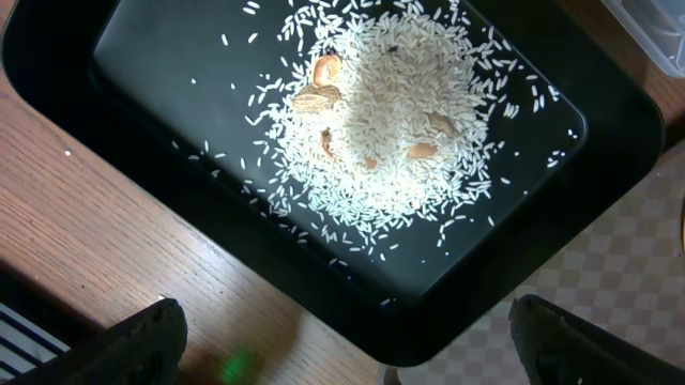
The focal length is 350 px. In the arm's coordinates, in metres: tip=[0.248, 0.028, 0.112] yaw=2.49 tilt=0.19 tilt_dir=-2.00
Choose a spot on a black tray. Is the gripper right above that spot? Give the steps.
Black tray: at (87, 78)
Where the gripper would land: (351, 195)
Offset right in the image ≈ -0.154 m
Offset up in the image ≈ 0.066 m
Image right, in the arm's axes = (cos(yaw), sin(yaw)) = (cos(2.49), sin(2.49)) = (-0.795, 0.606)
Image up, in the arm's axes = (-sin(yaw), cos(yaw)) = (-0.606, -0.795)
Move = offset right × image right + offset up × image up = -0.154 × (-0.795, 0.606) + 0.066 × (-0.606, -0.795) = (0.082, -0.146) m
Goal = tip + move = (0.248, 0.028) + (0.082, -0.146) = (0.330, -0.118) m
Distance to move = √(0.082² + (-0.146)²) = 0.167 m
Lined up (within 0.02 m)? 0.167 ≥ 0.02, so no
